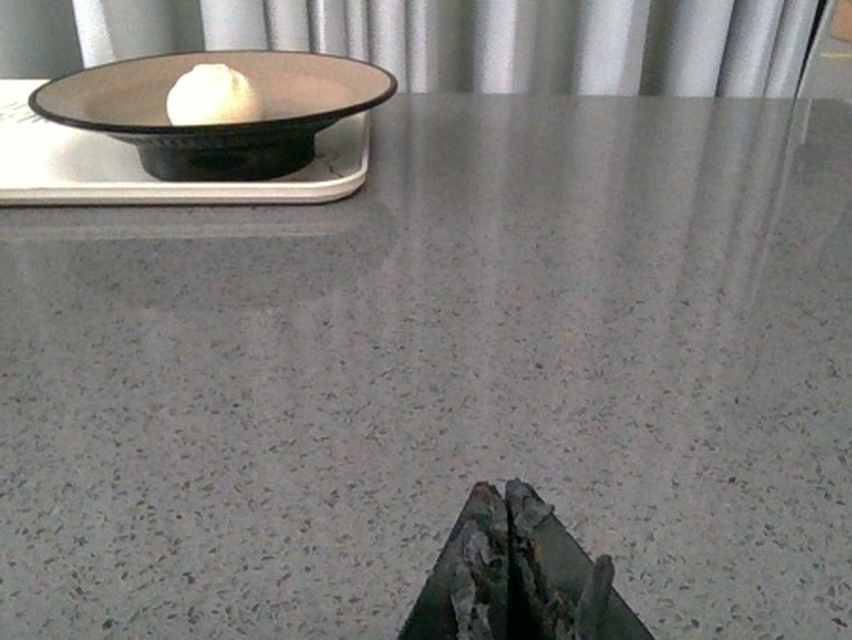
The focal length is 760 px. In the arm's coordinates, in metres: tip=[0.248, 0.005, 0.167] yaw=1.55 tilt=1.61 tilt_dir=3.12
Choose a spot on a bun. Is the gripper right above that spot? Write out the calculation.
Bun: at (211, 95)
Spot straight below the gripper: below the image
Error right in the image ~ -0.136 m
Error up in the image ~ 0.384 m
Image right, in the arm's axes = (cos(yaw), sin(yaw)) = (cos(1.55), sin(1.55)) = (0.021, 1.000)
Image up, in the arm's axes = (-sin(yaw), cos(yaw)) = (-1.000, 0.021)
Move = error right * image right + error up * image up = -0.136 * (0.021, 1.000) + 0.384 * (-1.000, 0.021) = (-0.387, -0.128) m
New position = tip + move = (0.248, 0.005) + (-0.387, -0.128) = (-0.139, -0.123) m
Length of the move = sqrt((-0.387)**2 + (-0.128)**2) = 0.408 m
Lined up (within 0.02 m)? 0.408 >= 0.02, so no
